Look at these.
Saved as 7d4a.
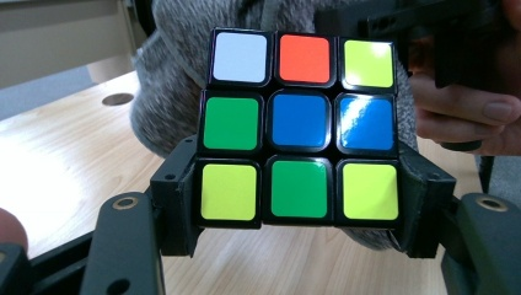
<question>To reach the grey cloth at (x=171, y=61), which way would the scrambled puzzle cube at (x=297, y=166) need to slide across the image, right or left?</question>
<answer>Left.</answer>
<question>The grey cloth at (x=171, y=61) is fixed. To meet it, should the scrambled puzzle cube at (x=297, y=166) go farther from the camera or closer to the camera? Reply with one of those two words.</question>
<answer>Farther.</answer>
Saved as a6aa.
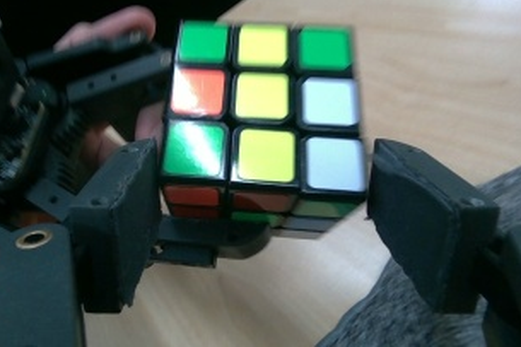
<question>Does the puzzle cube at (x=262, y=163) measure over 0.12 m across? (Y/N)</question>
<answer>N.</answer>
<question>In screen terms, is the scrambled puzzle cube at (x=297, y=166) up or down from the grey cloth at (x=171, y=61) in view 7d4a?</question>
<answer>Down.</answer>
